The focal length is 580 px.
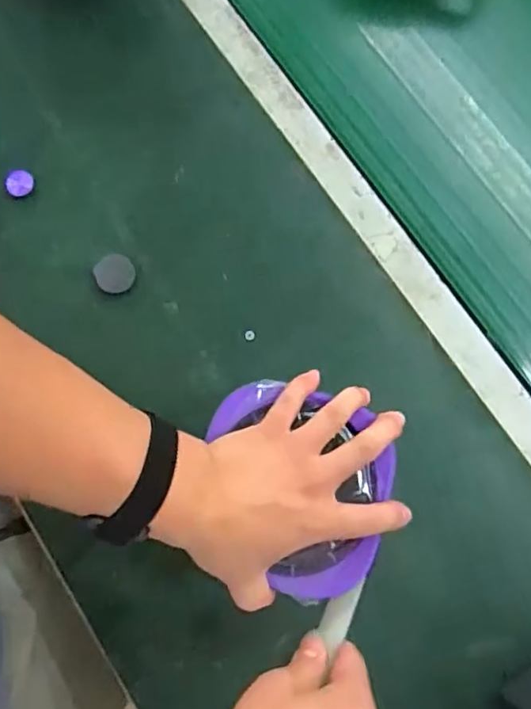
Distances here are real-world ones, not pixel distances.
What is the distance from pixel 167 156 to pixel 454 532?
1.477 ft

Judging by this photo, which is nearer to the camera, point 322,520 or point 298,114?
point 322,520

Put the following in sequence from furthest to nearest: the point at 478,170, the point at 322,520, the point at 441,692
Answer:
1. the point at 478,170
2. the point at 441,692
3. the point at 322,520

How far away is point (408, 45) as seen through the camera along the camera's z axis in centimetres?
60.8

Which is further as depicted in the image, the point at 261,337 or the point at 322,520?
the point at 261,337

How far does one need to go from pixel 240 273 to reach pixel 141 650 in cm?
35.2

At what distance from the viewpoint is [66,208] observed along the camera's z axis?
580 mm

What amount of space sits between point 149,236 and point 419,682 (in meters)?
0.472

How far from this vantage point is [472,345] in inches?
21.11

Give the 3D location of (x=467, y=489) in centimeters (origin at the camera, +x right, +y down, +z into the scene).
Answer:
(18.3, 12.1, 52.8)

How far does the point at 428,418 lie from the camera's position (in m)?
0.536

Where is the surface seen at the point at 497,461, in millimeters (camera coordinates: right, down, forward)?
(210, 95, 523)

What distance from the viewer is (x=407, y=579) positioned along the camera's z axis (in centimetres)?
53.7

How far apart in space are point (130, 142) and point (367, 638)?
519 mm

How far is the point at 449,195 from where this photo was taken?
23.02 inches

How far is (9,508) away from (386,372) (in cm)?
39.2

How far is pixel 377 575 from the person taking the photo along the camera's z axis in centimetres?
54.1

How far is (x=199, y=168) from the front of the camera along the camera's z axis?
0.574 meters

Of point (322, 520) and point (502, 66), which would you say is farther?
point (502, 66)

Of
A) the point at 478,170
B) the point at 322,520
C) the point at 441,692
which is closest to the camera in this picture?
the point at 322,520

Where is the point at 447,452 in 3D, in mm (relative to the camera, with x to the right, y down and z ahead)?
(167, 88, 533)

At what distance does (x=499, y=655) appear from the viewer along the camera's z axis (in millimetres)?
508

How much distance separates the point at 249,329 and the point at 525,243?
0.959 ft
